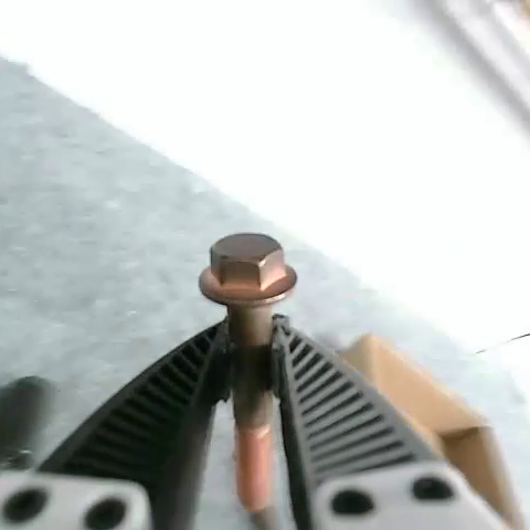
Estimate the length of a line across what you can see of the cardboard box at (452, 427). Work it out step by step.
Real size: about 16.6 cm
Edge pixels: (362, 337), (509, 485)
Size in the image = sqrt((509 - 362)^2 + (485 - 337)^2) = 209 px
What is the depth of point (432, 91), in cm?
45.9
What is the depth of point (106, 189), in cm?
36.2
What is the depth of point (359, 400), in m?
0.096
